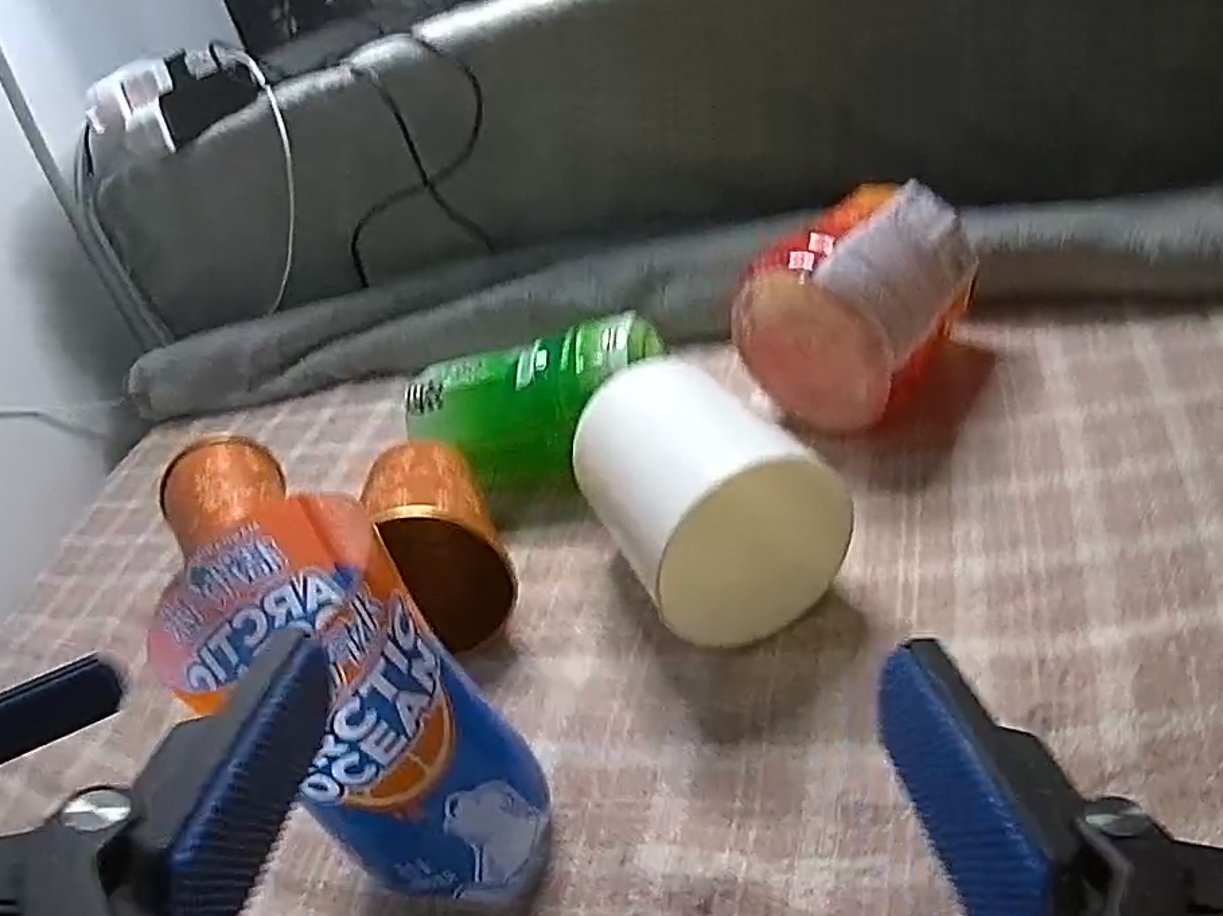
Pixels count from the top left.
> If the white cup seen at (731, 525) and the orange cup seen at (425, 501) were packed into a tray keeping their left-to-right order from the photo, which end would the orange cup seen at (425, 501) go in, left or right? Return JSON.
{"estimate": "left"}
> A robot computes the horizontal offset from the white cup seen at (731, 525) to the orange cup seen at (425, 501) in image pixels, with x increasing rightward. Is that offset negative or positive? Return JSON.
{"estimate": "negative"}
